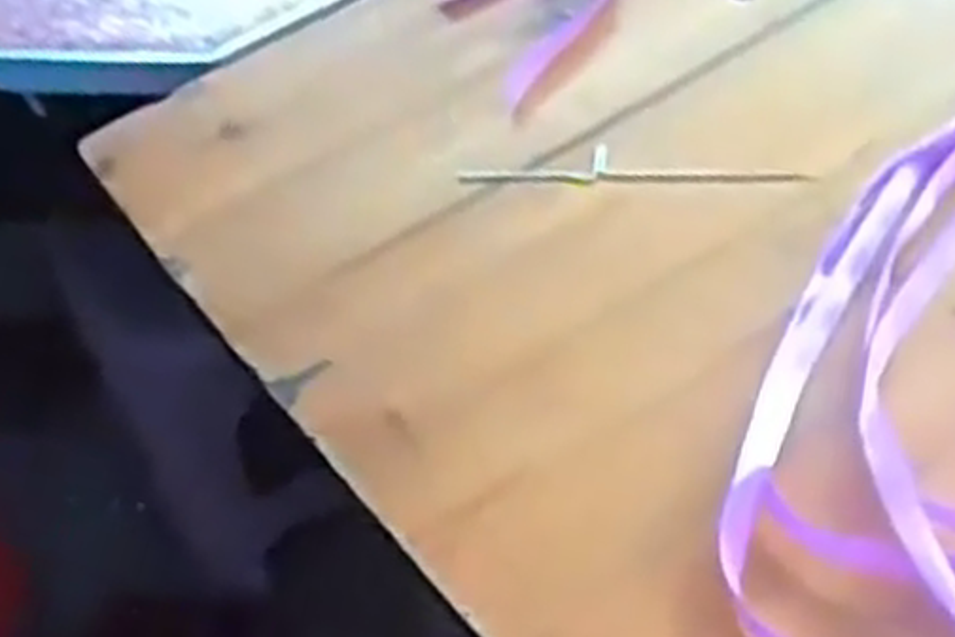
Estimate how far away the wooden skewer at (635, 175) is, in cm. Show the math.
Edges: (458, 177), (808, 173)
Real size ~ 12.3 cm
Apparent size = sqrt((808 - 458)**2 + (177 - 173)**2) = 350 px
Focal length ~ 1370 px
Depth = focal length * real size / apparent size = 1370 * 12.3 / 350 = 48.1 cm
